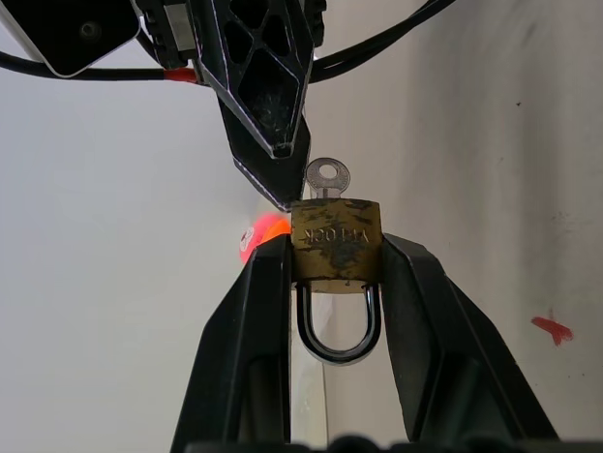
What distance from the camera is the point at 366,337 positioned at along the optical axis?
102 mm

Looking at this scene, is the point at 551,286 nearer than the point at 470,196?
Yes

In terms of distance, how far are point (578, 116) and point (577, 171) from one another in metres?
0.020

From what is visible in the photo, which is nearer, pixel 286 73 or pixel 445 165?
pixel 286 73

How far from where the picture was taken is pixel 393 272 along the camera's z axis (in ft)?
0.300

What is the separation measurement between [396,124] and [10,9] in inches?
8.63

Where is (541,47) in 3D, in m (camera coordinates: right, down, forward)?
(0.098, -0.073, 0.154)

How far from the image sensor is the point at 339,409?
0.281 meters

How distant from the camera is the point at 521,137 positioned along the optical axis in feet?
0.514

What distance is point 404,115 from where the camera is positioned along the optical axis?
10.34 inches

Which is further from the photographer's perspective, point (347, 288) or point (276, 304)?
point (347, 288)

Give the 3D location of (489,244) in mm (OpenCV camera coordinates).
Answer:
(81, 8, 163)

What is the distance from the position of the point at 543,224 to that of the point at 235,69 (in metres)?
0.121

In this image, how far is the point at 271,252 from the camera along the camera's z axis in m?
0.091

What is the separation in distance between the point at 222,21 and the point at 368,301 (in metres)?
0.080

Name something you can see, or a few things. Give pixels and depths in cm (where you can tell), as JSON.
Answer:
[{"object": "small silver key", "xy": [329, 177]}, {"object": "brass padlock", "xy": [337, 244], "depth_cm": 9.6}]

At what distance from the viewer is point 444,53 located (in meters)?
0.225

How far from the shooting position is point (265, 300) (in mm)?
73
